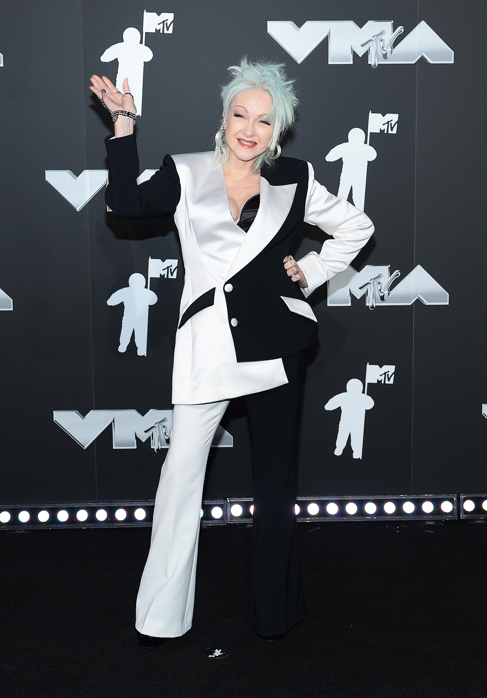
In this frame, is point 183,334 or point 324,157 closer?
point 183,334

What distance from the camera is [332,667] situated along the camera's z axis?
1.80 meters

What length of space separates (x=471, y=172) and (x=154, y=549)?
80.0 inches

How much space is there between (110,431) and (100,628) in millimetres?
965

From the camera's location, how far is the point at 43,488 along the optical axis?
2.82 m

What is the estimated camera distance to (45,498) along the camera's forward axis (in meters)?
2.83

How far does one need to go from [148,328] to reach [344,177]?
1046 mm

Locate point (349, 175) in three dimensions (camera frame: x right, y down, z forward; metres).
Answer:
(0.44, -0.73, 2.72)

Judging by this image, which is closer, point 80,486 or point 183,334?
point 183,334

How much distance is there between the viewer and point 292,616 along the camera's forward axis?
197 centimetres

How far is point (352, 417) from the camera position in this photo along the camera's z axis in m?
2.85

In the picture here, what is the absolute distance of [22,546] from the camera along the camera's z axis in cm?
261

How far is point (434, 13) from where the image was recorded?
8.75ft

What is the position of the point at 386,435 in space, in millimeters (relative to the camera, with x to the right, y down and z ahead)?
(638, 384, 2871)

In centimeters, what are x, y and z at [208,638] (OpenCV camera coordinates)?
(-11, 87, 194)

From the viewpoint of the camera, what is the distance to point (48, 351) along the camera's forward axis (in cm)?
276

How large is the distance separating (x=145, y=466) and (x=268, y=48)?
1831mm

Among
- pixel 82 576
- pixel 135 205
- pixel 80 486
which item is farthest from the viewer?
pixel 80 486

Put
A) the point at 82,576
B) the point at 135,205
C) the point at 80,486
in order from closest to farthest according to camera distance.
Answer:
1. the point at 135,205
2. the point at 82,576
3. the point at 80,486

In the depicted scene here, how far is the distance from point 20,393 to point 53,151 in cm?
102

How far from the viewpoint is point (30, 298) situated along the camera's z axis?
2729mm

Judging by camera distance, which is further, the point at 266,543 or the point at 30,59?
the point at 30,59

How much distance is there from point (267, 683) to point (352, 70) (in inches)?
89.9
